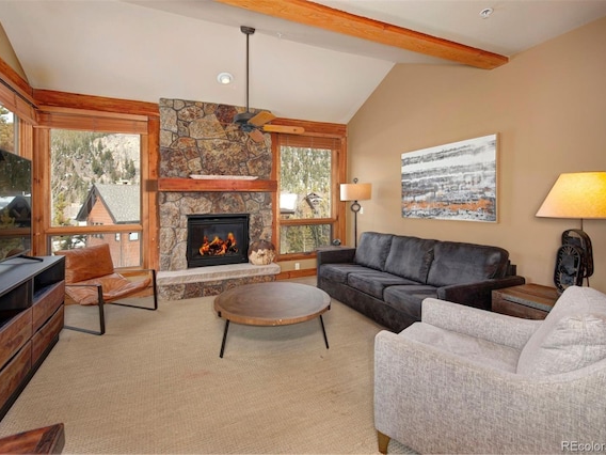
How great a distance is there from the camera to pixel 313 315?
8.56 feet

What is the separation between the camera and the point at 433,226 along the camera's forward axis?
4.09 metres

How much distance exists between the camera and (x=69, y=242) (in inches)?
157

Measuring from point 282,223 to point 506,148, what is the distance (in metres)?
3.25

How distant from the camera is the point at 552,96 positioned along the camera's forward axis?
9.62ft

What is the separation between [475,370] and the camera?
4.42 ft

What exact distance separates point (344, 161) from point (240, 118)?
291 centimetres

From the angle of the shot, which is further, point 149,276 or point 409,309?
point 149,276

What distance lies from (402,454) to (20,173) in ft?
11.2

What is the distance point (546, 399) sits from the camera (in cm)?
120

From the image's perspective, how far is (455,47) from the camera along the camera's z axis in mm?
2961

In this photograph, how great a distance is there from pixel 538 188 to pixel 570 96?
2.61ft

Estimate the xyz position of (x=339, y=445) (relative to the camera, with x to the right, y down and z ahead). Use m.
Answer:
(0.19, 1.16, 1.70)

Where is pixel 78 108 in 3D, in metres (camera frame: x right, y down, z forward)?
(-2.82, -1.49, 3.88)

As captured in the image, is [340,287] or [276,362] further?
[340,287]

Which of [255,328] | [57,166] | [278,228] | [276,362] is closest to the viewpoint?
[276,362]

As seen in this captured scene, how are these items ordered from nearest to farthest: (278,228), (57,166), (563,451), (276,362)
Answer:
(563,451), (276,362), (57,166), (278,228)

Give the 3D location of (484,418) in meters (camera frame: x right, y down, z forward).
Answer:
(0.73, 0.77, 1.32)

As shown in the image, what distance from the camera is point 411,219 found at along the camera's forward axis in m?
4.41

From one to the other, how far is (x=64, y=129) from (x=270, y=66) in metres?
2.75

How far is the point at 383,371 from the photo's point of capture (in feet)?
5.22

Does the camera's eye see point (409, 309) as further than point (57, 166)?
No

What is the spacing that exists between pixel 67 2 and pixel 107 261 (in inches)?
105
